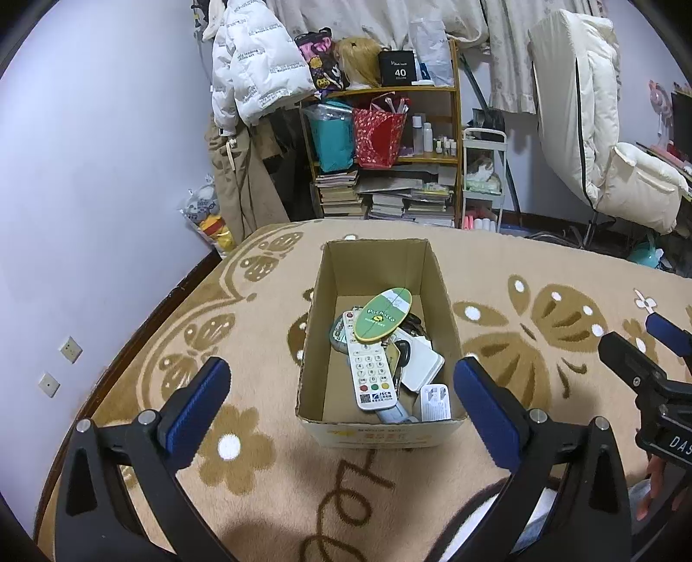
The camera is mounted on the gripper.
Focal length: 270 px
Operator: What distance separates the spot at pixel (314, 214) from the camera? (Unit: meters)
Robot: The depth is 1.336 m.
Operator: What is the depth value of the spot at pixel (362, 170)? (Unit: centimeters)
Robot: It's 122.9 cm away.
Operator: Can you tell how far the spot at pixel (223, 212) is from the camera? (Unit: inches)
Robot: I'd say 45.3 in.
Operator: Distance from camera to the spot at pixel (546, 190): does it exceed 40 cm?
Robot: Yep.
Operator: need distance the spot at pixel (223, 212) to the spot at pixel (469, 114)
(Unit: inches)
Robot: Close to 51.0 in.
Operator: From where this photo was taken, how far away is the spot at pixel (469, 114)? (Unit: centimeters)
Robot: Depth: 100.7 cm.
